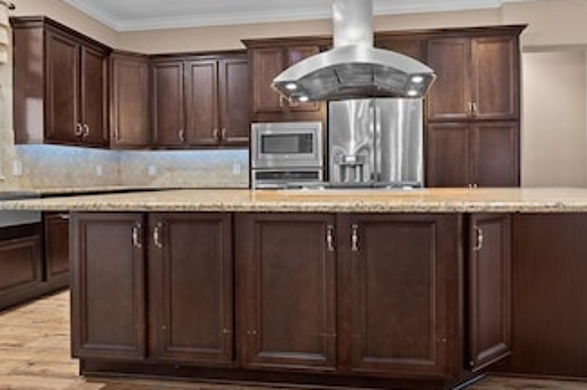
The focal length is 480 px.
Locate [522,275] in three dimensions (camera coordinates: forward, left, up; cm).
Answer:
(221, -109, -38)

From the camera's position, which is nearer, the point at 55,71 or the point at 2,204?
the point at 2,204

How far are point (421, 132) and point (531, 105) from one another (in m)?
2.76

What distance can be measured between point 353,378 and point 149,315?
99cm

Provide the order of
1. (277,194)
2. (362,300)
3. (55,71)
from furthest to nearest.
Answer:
(55,71) > (277,194) > (362,300)

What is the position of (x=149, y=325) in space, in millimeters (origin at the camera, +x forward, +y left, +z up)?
(2286, 664, -605)

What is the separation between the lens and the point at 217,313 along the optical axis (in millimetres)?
2214

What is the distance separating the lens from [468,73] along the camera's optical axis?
14.8 ft

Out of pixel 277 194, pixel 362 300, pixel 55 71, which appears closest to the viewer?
pixel 362 300

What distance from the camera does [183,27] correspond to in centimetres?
574

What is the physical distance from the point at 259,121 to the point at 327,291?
125 inches

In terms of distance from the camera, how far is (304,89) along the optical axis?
11.0 feet

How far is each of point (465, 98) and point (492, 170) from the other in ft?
2.46

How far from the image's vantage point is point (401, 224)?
200 cm

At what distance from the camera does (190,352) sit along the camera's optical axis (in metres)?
2.25

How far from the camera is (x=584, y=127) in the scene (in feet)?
20.2

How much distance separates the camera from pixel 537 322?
87.5 inches

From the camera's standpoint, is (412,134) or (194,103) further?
(194,103)

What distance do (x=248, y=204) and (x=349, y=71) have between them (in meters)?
1.50

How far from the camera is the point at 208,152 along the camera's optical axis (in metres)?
5.73

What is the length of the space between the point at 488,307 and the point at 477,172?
2.68m

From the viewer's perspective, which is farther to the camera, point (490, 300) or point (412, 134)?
point (412, 134)

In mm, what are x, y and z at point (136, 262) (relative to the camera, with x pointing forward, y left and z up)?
(2269, 720, -309)
